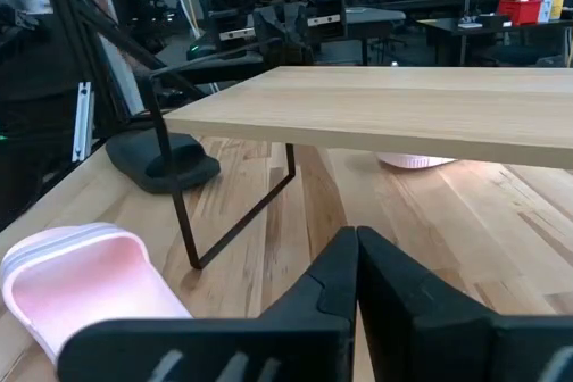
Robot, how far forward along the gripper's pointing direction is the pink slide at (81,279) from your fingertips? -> Still 0.152 meters.
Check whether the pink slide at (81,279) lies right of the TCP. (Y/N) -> N.
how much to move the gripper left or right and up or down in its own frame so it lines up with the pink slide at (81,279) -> Shift 0.208 meters left and 0.124 meters down.
